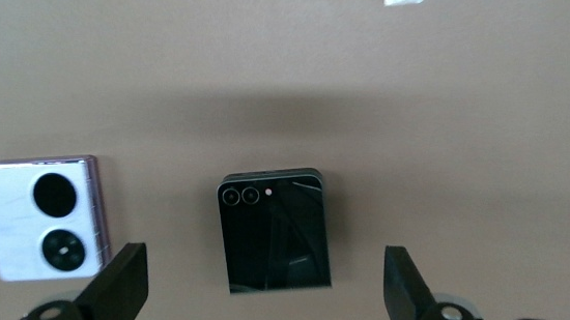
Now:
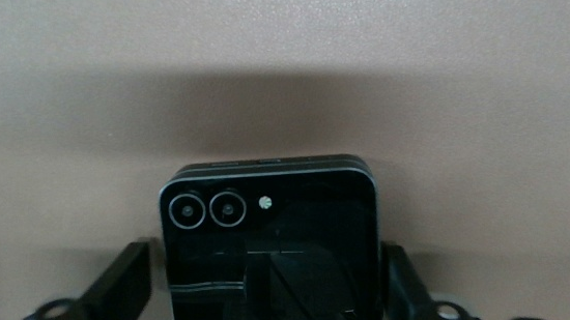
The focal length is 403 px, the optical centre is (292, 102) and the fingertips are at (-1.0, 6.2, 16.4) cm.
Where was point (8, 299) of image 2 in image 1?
[135, 223]
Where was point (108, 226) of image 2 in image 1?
[186, 177]
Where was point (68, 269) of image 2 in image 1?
[167, 204]
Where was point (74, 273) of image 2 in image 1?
[169, 206]
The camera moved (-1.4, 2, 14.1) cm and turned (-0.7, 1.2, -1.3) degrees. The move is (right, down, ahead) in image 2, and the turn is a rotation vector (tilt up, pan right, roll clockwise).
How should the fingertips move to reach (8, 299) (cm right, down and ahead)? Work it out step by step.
In image 1: (135, 223)
Lens distortion: small
With the camera's turn undone = (135, 223) rotated by (0.7, -1.2, 1.3) degrees = (123, 215)
Parallax in x = 123 - 8 = 115 px
Pixels from centre = 123 - 292 = -169 px
Depth = (focal length * move right - pixels from centre * move ahead) / parallax = (403 * (-1.4) - (-169) * 14.1) / 115 = (-564.2 - (-2382.9)) / 115 = 1818.7 / 115 = 15.8 cm
Right of the camera = (x - centre x) * depth / focal length = (8 - 292) * 15.8 / 403 = -11.1 cm
Down from the camera = (y - centre y) * depth / focal length = (299 - 102) * 15.8 / 403 = 7.7 cm
From the fingertips = (right, down, depth) - fingertips = (-11.1, 7.7, 15.8) - (-1.0, 6.2, 16.4) = (-10.1, 1.5, -0.6) cm
Between the fingers? no
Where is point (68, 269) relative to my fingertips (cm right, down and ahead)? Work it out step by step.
In image 1: (167, 204)
Lens distortion: small
With the camera's turn undone = (167, 204) rotated by (0.7, -1.2, 1.3) degrees = (156, 196)
Parallax in x = 156 - 68 = 88 px
Pixels from centre = 156 - 292 = -136 px
Depth = (focal length * move right - pixels from centre * move ahead) / parallax = (403 * (-1.4) - (-136) * 14.1) / 88 = (-564.2 - (-1917.6)) / 88 = 1353.4 / 88 = 15.4 cm
Right of the camera = (x - centre x) * depth / focal length = (68 - 292) * 15.4 / 403 = -8.6 cm
Down from the camera = (y - centre y) * depth / focal length = (269 - 102) * 15.4 / 403 = 6.4 cm
From the fingertips = (right, down, depth) - fingertips = (-8.6, 6.4, 15.4) - (-1.0, 6.2, 16.4) = (-7.6, 0.2, -1.0) cm
Between the fingers? no
